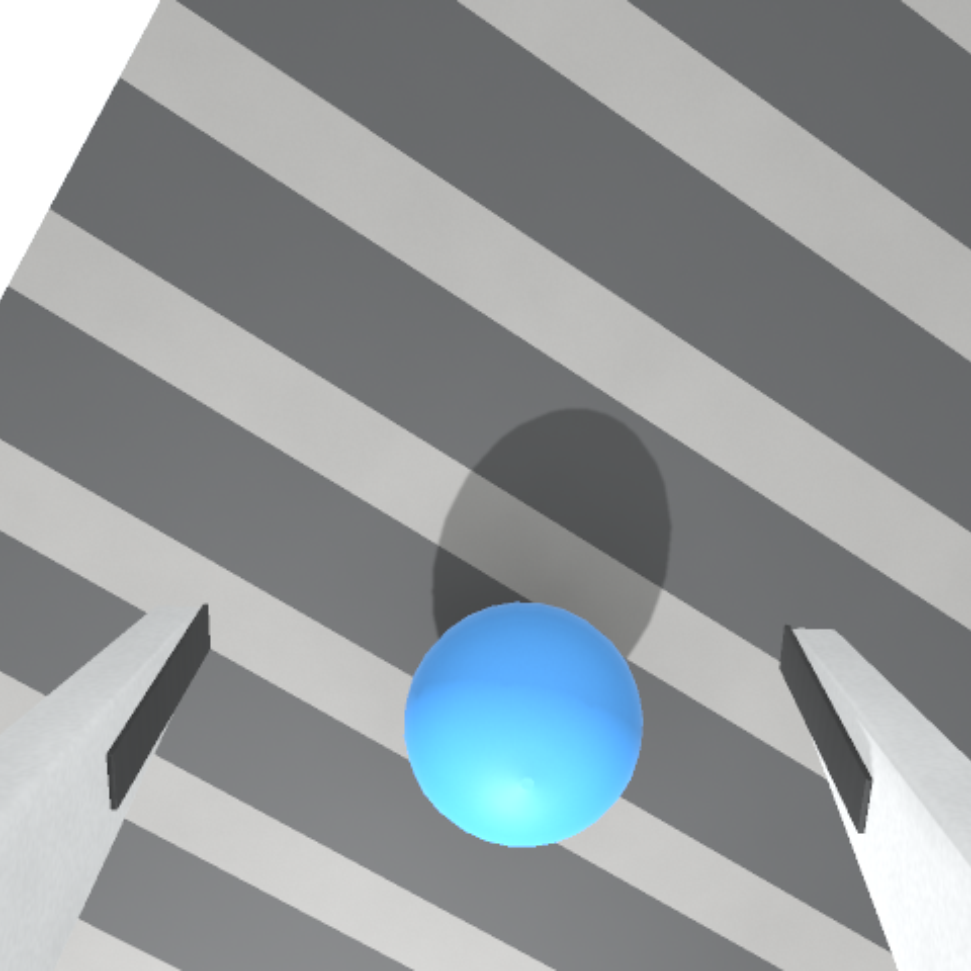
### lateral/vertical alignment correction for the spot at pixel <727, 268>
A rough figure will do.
right 2 in and up 1 in

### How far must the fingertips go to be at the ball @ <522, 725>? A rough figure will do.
4 in

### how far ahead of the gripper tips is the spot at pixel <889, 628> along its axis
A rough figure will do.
5 in

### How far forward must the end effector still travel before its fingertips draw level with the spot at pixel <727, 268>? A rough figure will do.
6 in

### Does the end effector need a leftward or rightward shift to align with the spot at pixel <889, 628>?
right

